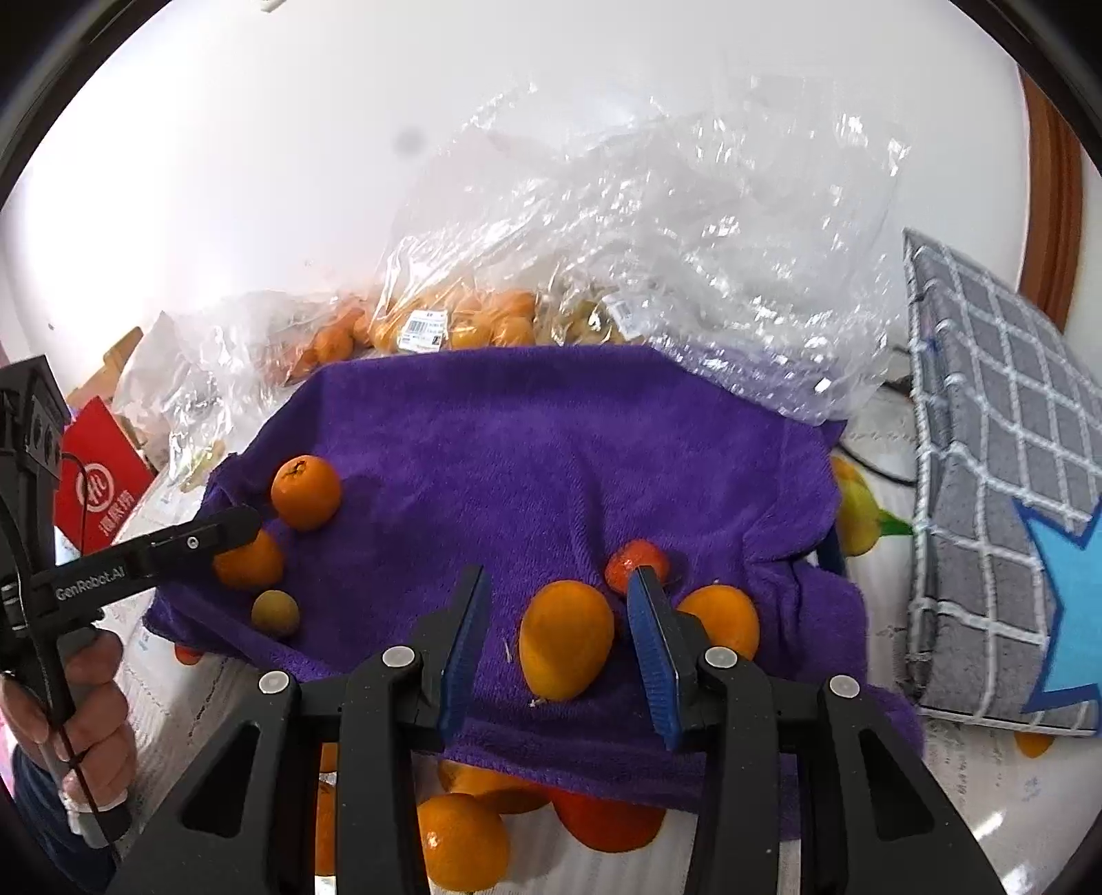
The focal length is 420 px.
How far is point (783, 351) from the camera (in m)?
0.194
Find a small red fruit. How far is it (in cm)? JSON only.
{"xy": [637, 554], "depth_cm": 14.9}
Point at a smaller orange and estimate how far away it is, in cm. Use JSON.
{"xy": [304, 486], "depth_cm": 19.5}
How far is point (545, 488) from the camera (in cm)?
20.7
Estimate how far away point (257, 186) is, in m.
0.350
